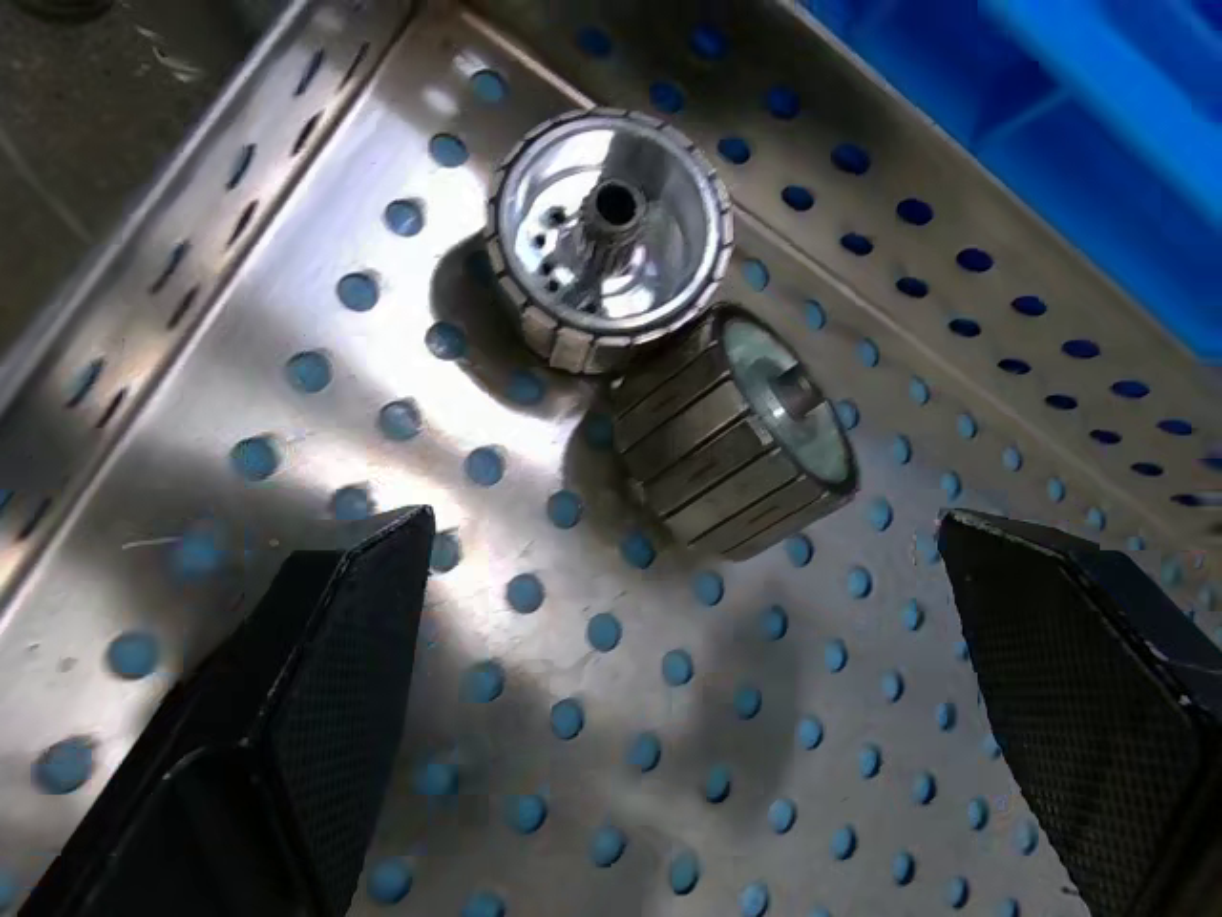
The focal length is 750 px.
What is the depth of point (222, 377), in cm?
10.9
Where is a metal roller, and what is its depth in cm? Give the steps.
Pixel: (732, 444)
Endpoints: (668, 351), (792, 532)
Size in the image = sqrt((792 - 668)**2 + (532 - 351)**2) = 219 px
True size ~ 3.3 cm
Depth = focal length * true size / size in the image = 750 * 3.3 / 219 = 11.3 cm
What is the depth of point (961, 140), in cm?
12.0
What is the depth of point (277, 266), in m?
0.11
